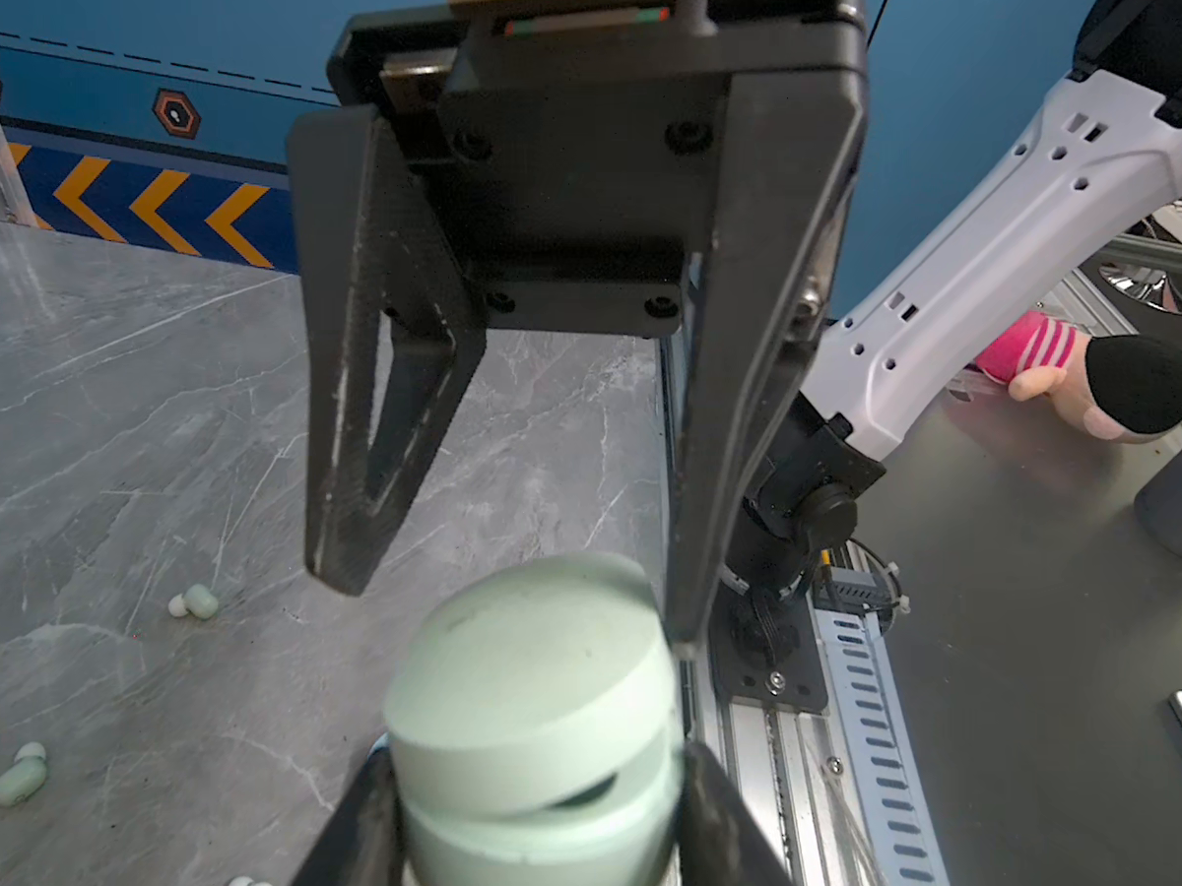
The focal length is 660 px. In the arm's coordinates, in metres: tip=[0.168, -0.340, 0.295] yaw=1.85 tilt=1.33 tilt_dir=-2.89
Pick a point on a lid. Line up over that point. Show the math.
Lid: at (535, 684)
Going straight down, the gripper lands at: (535, 786)
Gap right in the image ≈ -0.002 m
Gap up in the image ≈ 0.003 m
Image right, in the arm's axes = (cos(yaw), sin(yaw)) = (cos(1.85), sin(1.85)) = (-0.276, 0.961)
Image up, in the arm's axes = (-sin(yaw), cos(yaw)) = (-0.961, -0.276)
Move = gap right × image right + gap up × image up = -0.002 × (-0.276, 0.961) + 0.003 × (-0.961, -0.276) = (-0.002, -0.003) m
Target = tip + move = (0.168, -0.340) + (-0.002, -0.003) = (0.166, -0.343) m
Distance to move = √((-0.002)² + (-0.003)²) = 0.004 m
Lined up already (within 0.02 m)? 0.004 < 0.02, so yes
